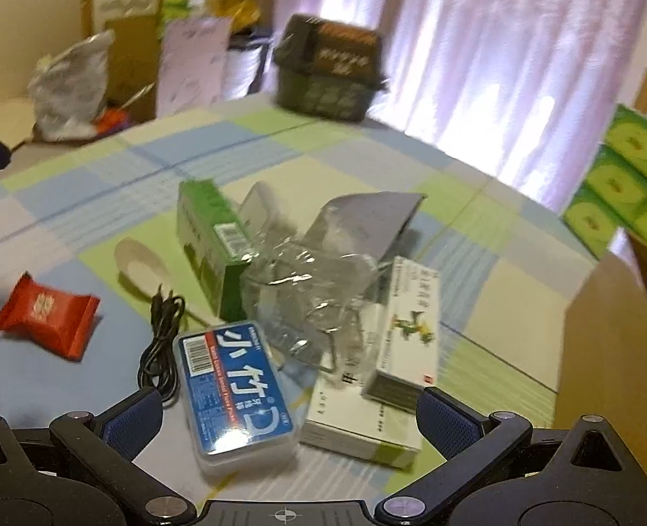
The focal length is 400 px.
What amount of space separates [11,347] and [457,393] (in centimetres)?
32.8

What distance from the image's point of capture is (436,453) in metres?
0.243

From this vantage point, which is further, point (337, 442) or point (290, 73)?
point (290, 73)

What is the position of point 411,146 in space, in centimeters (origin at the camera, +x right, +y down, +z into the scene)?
(16.1, -21.0, 70.1)

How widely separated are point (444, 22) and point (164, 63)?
101.5 cm

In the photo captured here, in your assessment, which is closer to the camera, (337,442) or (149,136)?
(337,442)

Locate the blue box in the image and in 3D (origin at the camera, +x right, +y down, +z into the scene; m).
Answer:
(232, 395), at (-0.048, 0.070, 0.203)

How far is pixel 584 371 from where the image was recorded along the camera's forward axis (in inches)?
10.95

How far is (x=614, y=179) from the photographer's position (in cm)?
53.3

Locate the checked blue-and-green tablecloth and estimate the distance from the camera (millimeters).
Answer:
[42, 211], 330 millimeters

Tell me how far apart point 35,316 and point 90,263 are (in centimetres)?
8.5

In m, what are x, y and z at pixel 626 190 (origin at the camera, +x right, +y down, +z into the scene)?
(0.487, -0.125, 0.510)

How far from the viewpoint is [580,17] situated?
102.8 cm

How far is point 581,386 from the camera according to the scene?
0.267m

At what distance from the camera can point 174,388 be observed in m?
0.225

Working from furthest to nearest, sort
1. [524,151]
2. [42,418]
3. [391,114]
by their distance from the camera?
[391,114] → [524,151] → [42,418]

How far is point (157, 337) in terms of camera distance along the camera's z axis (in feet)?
0.795

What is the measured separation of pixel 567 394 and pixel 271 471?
0.253 m

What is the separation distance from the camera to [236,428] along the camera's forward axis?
0.625ft
